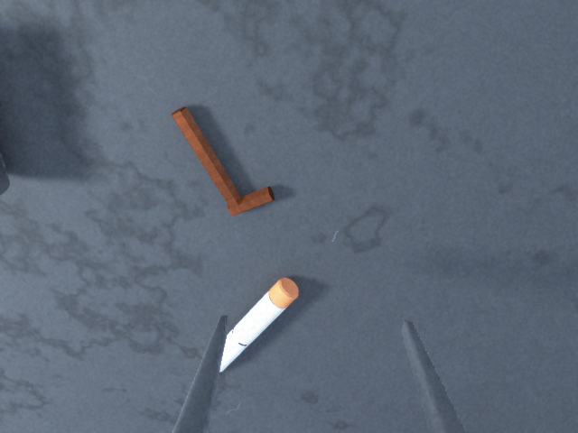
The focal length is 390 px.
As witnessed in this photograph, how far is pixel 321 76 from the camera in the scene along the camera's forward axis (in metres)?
0.153

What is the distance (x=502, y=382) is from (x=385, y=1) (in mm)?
244

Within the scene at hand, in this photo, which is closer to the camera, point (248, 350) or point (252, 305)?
point (252, 305)

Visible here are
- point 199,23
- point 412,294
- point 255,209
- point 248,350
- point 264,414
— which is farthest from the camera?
point 264,414

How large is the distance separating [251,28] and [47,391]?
11.31 inches

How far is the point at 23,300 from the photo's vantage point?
9.01 inches

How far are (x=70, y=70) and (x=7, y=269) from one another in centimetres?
12.7

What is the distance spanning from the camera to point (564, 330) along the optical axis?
0.741ft

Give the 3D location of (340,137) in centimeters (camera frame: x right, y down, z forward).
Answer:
(2.2, -3.4, 16.7)

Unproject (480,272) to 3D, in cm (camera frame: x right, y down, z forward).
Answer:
(10.1, 3.0, 20.5)

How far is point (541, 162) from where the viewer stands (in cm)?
16.9

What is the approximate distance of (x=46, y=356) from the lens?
257 millimetres

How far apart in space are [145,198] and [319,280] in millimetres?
99

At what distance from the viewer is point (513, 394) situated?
26.1 centimetres

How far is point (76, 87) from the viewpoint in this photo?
159 millimetres

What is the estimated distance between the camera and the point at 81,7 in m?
0.143

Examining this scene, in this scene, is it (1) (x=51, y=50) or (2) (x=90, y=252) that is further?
(2) (x=90, y=252)
